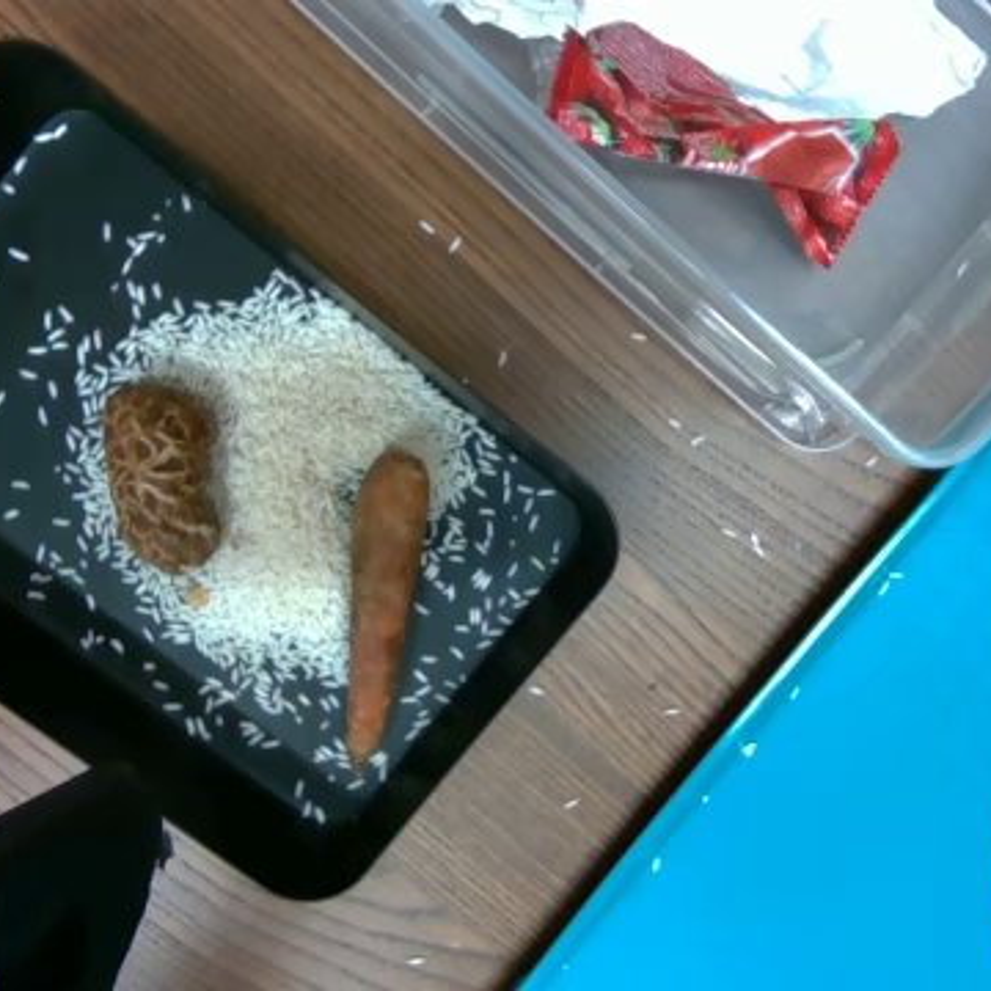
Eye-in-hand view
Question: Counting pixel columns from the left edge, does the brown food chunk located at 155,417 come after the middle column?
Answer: No.

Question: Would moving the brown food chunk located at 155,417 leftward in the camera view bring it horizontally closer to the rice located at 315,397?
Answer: No.

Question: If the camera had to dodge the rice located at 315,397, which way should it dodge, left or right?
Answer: Right.

